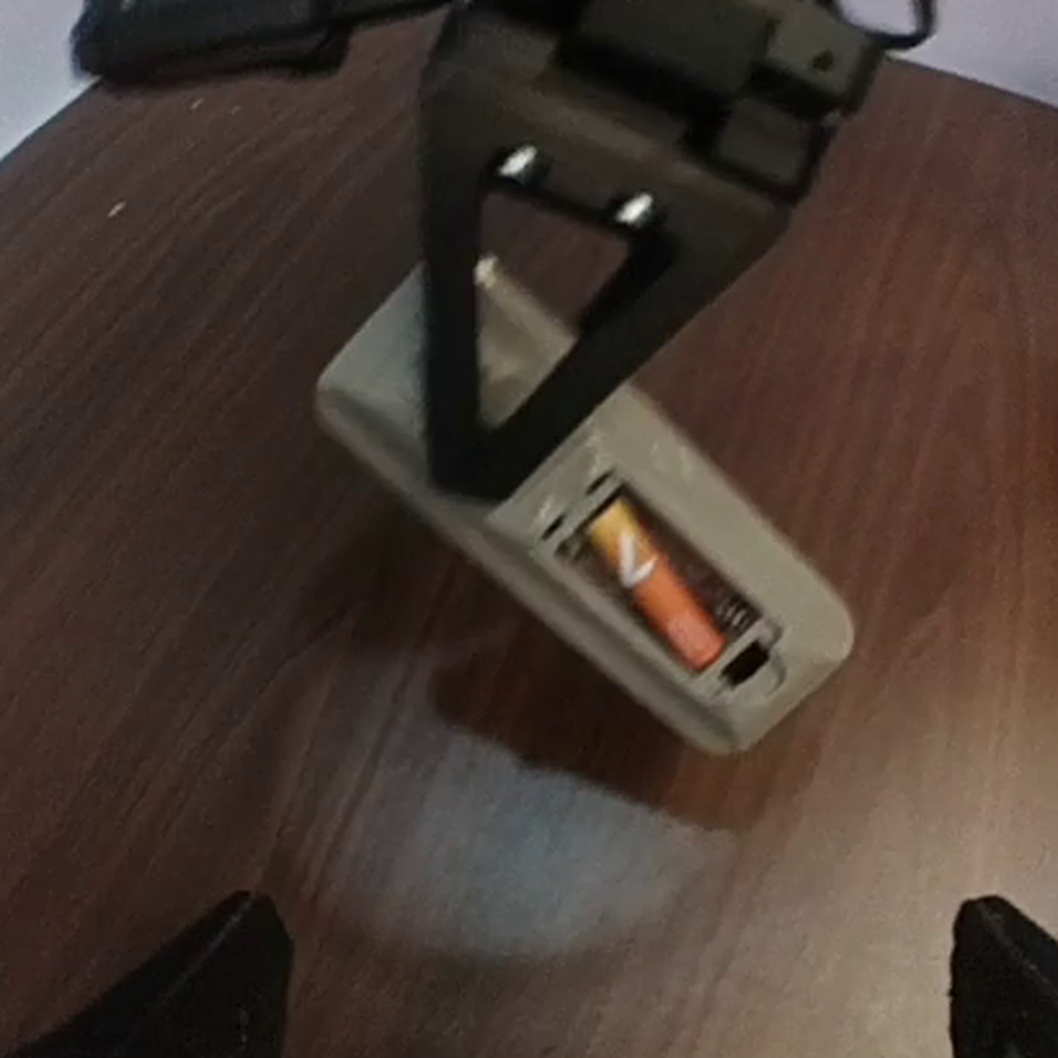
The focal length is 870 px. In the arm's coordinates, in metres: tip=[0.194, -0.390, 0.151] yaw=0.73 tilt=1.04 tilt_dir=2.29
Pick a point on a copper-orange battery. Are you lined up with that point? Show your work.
Copper-orange battery: at (646, 574)
Spot straight below the gripper: (605, 1004)
Offset right in the picture ≈ 0.007 m
Offset up in the picture ≈ 0.082 m
Picture right, in the arm's axes = (cos(yaw), sin(yaw)) = (cos(0.73), sin(0.73)) = (0.745, 0.667)
Picture up, in the arm's axes = (-sin(yaw), cos(yaw)) = (-0.667, 0.745)
Move = offset right × picture right + offset up × picture up = 0.007 × (0.745, 0.667) + 0.082 × (-0.667, 0.745) = (-0.049, 0.066) m
Target = tip + move = (0.194, -0.390) + (-0.049, 0.066) = (0.145, -0.324) m
Length of the move = √((-0.049)² + 0.066²) = 0.082 m
Lined up (within 0.02 m)? 0.082 ≥ 0.02, so no
